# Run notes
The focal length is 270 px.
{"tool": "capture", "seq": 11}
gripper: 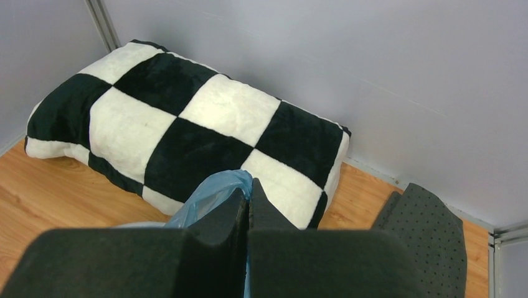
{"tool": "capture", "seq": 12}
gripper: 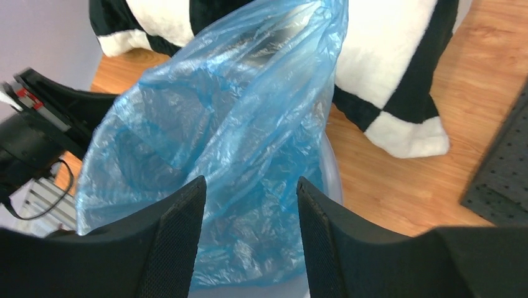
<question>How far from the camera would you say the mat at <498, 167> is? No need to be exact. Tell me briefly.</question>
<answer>It's 34 cm away.</answer>
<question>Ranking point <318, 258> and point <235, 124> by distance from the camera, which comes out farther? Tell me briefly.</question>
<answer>It would be point <235, 124>.</answer>
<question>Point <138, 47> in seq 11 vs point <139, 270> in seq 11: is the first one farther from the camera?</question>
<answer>yep</answer>
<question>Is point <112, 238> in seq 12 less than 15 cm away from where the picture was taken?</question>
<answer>yep</answer>
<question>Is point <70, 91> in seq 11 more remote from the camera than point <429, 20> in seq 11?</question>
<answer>yep</answer>
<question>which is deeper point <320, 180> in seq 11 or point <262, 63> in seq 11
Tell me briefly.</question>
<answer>Looks like point <262, 63> in seq 11.</answer>
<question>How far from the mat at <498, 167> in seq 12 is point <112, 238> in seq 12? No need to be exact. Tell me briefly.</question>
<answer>44 cm</answer>
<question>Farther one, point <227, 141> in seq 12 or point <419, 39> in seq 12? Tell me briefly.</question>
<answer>Point <419, 39> in seq 12 is the more distant one.</answer>
